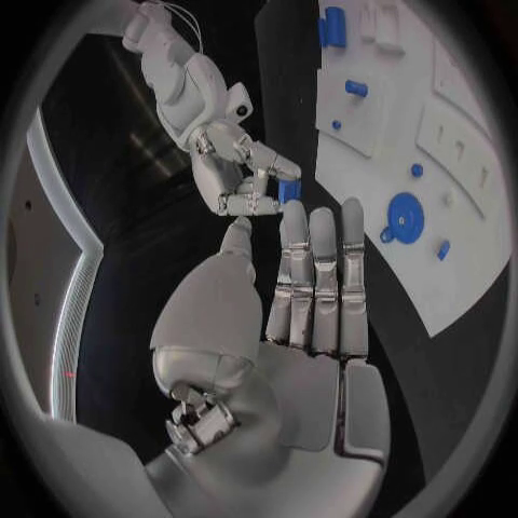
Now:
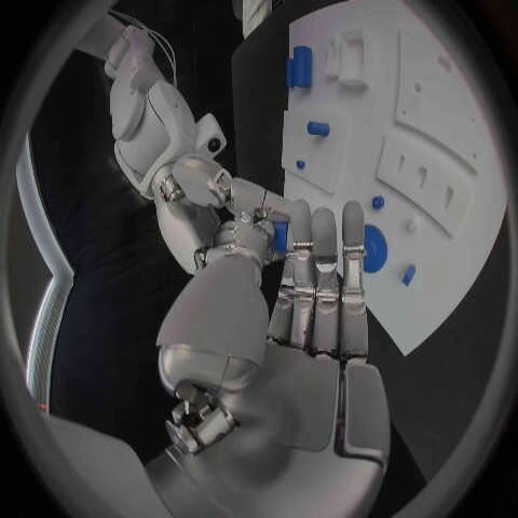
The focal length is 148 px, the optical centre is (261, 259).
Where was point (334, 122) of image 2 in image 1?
[371, 84]
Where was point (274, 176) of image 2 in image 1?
[308, 135]
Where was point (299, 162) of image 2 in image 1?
[335, 122]
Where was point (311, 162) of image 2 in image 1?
[347, 123]
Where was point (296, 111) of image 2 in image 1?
[330, 70]
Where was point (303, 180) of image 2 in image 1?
[339, 141]
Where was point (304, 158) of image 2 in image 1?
[340, 118]
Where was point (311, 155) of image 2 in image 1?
[347, 117]
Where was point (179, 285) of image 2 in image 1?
[207, 249]
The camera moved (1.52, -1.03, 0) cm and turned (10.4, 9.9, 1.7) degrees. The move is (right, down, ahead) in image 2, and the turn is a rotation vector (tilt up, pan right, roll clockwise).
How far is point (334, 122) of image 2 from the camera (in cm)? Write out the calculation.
Same point in image 1: (371, 84)
Lens distortion: too large to triangulate
Depth ≈ 16.1 cm
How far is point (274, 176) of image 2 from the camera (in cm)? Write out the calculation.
Same point in image 1: (308, 135)
Lens distortion: too large to triangulate
Depth ≈ 35.3 cm
